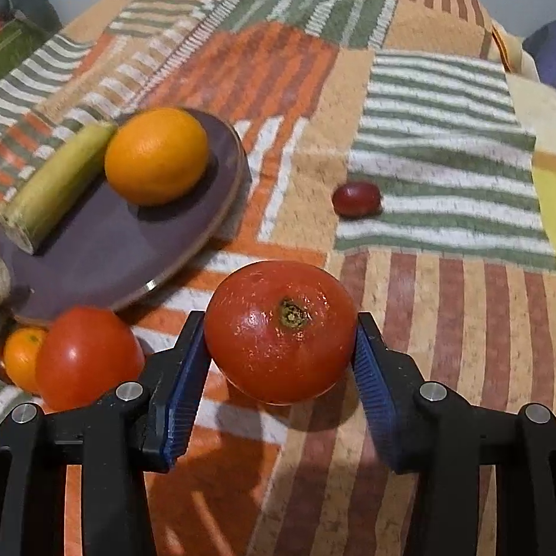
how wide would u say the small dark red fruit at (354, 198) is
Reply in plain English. A gripper closing on the small dark red fruit at (354, 198) needs an opening of about 2.8 centimeters.
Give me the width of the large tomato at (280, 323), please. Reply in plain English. Measured across, the large tomato at (280, 323) comes to 4.4 centimeters.
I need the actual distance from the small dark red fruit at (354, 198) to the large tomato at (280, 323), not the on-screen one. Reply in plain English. The actual distance between the small dark red fruit at (354, 198) and the large tomato at (280, 323) is close to 12.0 centimeters.
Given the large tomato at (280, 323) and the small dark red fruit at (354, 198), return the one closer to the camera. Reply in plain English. Of the large tomato at (280, 323) and the small dark red fruit at (354, 198), the one in front from the camera's view is the large tomato.
